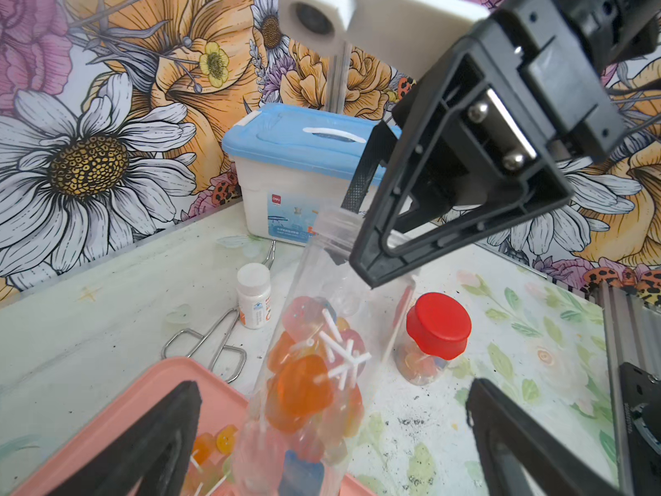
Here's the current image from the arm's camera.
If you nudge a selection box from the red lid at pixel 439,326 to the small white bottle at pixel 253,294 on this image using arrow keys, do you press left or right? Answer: Left
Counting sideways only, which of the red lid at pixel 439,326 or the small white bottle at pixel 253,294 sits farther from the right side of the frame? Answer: The small white bottle
